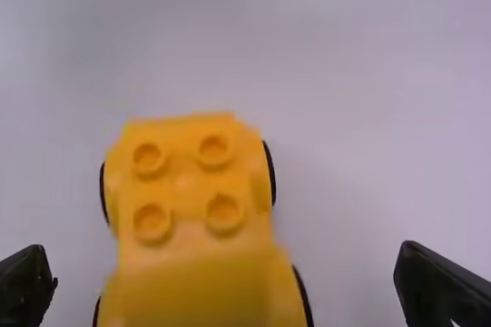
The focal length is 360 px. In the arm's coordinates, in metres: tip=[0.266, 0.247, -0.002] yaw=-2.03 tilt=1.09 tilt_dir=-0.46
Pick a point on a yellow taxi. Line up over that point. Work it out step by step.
Yellow taxi: pixel (193, 193)
Where the gripper would land: (223, 263)
Error right in the picture ≈ -0.007 m
Error up in the picture ≈ 0.011 m
Picture right, in the arm's axes = (cos(yaw), sin(yaw)) = (cos(-2.03), sin(-2.03)) = (-0.443, -0.896)
Picture up, in the arm's axes = (-sin(yaw), cos(yaw)) = (0.896, -0.443)
Move = error right × picture right + error up × picture up = -0.007 × (-0.443, -0.896) + 0.011 × (0.896, -0.443) = (0.013, 0.001) m
Target = tip + move = (0.266, 0.247) + (0.013, 0.001) = (0.279, 0.248) m
Distance to move = √(0.013² + 0.001²) = 0.013 m
Lined up already (within 0.02 m)? 0.013 < 0.02, so yes
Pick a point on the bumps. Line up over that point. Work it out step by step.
Bumps: pixel (152, 222)
Where the gripper would land: (223, 263)
Error right in the picture ≈ -0.017 m
Error up in the picture ≈ 0.004 m
Picture right, in the arm's axes = (cos(yaw), sin(yaw)) = (cos(-2.03), sin(-2.03)) = (-0.443, -0.896)
Picture up, in the arm's axes = (-sin(yaw), cos(yaw)) = (0.896, -0.443)
Move = error right × picture right + error up × picture up = -0.017 × (-0.443, -0.896) + 0.004 × (0.896, -0.443) = (0.011, 0.013) m
Target = tip + move = (0.266, 0.247) + (0.011, 0.013) = (0.277, 0.260) m
Distance to move = √(0.011² + 0.013²) = 0.017 m
Lined up already (within 0.02 m)? 0.017 < 0.02, so yes
